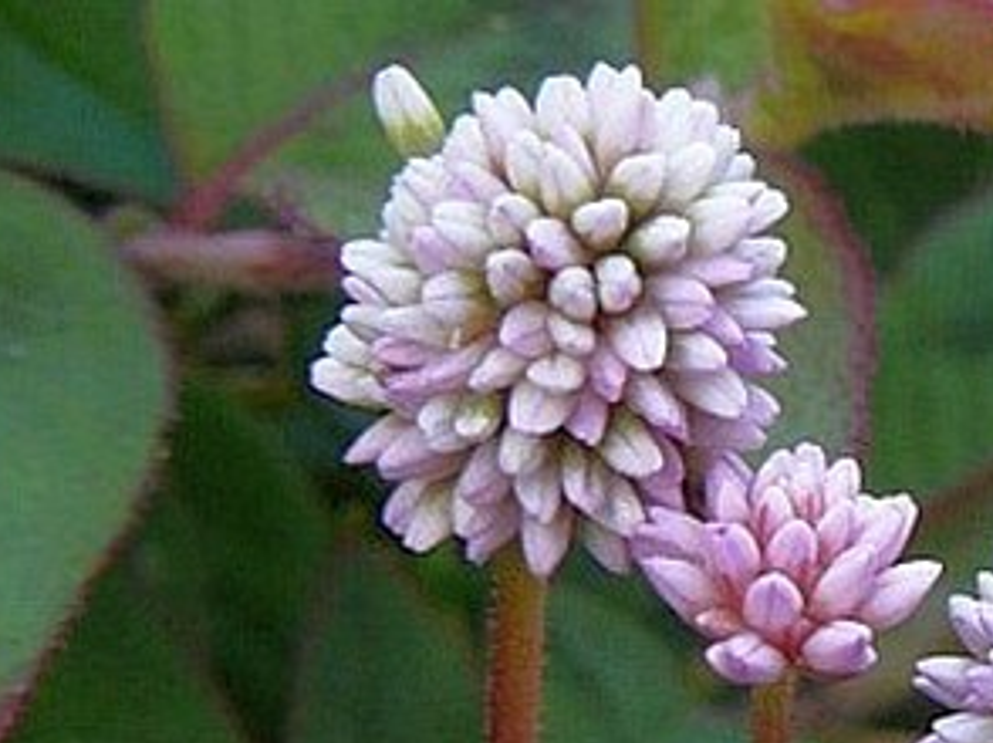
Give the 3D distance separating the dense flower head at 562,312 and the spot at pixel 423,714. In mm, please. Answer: about 34 mm
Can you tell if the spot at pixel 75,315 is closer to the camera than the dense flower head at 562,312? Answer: no
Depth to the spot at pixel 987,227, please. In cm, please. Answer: about 15.6 cm
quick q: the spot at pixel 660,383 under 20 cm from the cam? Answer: yes
